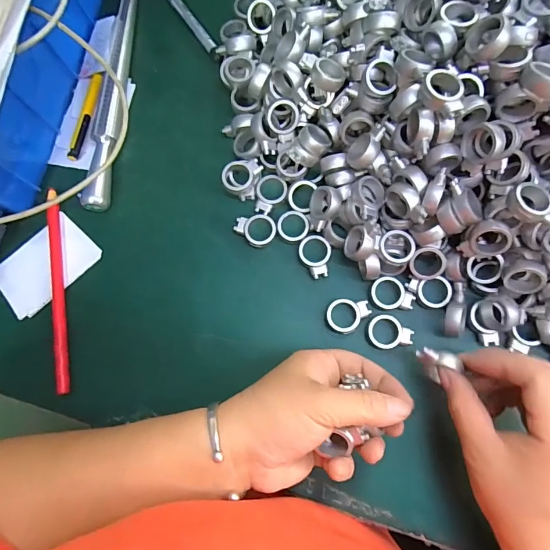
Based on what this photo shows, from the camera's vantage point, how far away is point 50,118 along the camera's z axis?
338mm

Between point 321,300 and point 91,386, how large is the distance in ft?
0.638

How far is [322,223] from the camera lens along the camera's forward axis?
30.9 centimetres

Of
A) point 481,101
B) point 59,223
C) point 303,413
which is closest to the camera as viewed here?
point 303,413

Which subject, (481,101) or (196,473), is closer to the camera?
(196,473)

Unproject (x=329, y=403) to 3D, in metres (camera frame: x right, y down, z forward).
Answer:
(0.031, 0.073, 0.223)

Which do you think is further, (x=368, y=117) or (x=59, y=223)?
(x=59, y=223)

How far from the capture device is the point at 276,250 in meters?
0.322

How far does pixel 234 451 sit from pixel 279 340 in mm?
109

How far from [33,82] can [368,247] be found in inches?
11.27

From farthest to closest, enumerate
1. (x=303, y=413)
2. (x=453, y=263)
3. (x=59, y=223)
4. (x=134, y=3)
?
(x=134, y=3) > (x=59, y=223) > (x=453, y=263) > (x=303, y=413)

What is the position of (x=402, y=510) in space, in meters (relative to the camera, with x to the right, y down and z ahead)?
(0.091, 0.169, 0.283)

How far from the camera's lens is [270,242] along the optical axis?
323 mm

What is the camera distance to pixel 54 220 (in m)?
0.331

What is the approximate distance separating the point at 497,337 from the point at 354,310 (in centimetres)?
10.8

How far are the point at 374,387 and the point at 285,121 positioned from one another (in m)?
0.224

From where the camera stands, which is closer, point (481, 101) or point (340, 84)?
point (481, 101)

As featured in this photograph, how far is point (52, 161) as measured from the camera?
0.347m

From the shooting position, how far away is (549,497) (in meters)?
0.207

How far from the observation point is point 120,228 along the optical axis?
335mm

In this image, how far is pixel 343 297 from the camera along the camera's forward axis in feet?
1.023

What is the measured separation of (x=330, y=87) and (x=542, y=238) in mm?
184

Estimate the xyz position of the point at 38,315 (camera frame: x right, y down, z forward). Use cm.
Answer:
(-19.5, 3.3, 32.6)
